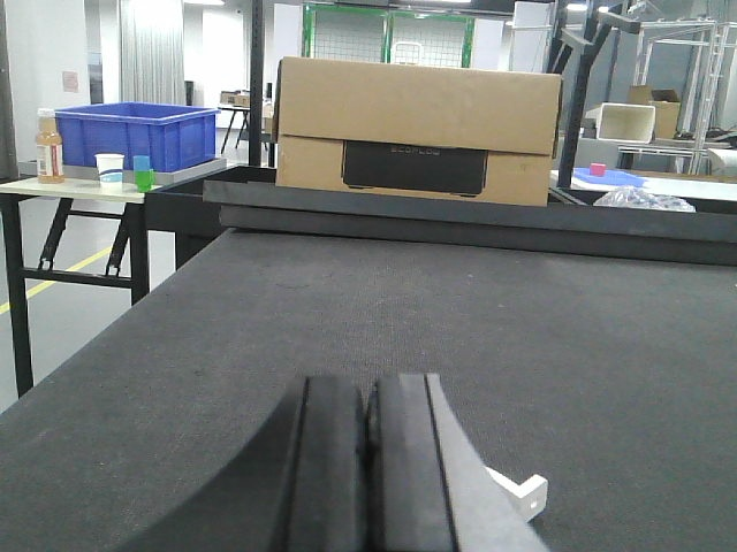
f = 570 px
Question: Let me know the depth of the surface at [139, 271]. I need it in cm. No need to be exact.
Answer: The depth is 144 centimeters.

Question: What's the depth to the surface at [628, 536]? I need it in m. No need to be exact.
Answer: Looks like 0.33 meters.

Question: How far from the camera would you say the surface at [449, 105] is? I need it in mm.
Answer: The camera is 935 millimeters from the surface at [449, 105].

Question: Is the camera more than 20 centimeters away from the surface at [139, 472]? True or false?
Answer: True.

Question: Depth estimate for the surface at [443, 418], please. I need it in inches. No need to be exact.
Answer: About 4 inches.

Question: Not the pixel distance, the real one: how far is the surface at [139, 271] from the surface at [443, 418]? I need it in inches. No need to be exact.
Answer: I get 57 inches.

